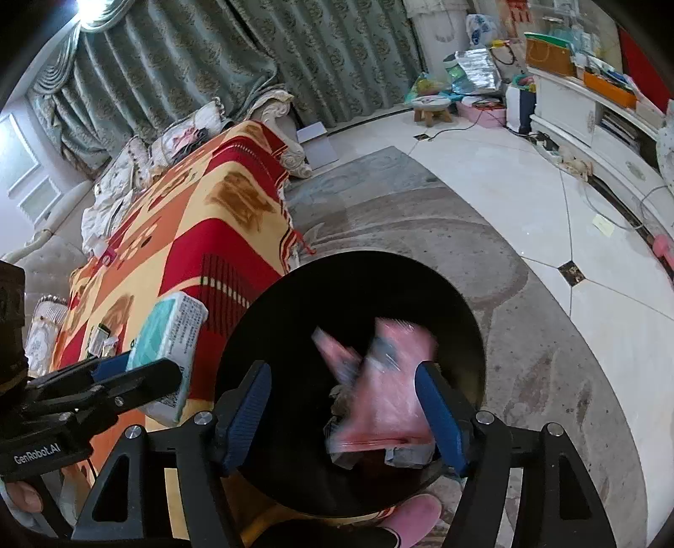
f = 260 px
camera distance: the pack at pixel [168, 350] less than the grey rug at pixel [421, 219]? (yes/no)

yes

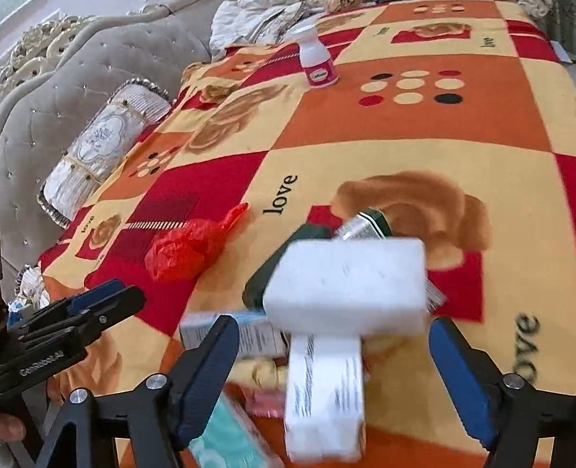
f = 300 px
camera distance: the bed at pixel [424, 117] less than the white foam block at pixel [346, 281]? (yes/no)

no

